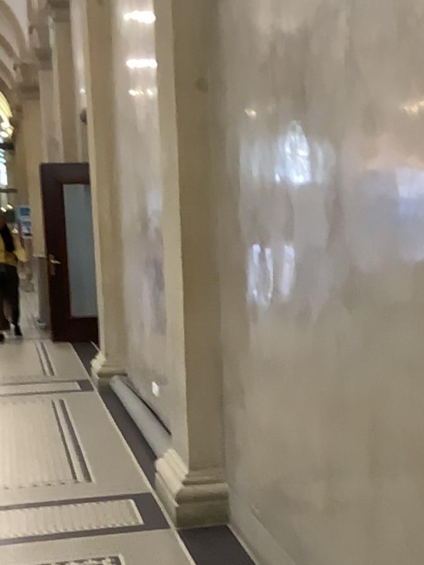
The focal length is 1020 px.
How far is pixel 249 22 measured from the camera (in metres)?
4.21

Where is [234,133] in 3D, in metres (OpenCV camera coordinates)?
(0.10, -0.66, 4.62)

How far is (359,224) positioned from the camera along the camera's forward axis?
3014 millimetres

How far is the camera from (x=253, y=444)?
442cm

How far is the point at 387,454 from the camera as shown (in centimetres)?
284

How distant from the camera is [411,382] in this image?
266cm

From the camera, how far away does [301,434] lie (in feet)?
12.0

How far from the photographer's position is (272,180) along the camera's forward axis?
3885 millimetres

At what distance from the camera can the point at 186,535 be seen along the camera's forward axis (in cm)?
485

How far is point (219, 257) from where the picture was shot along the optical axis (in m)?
4.96
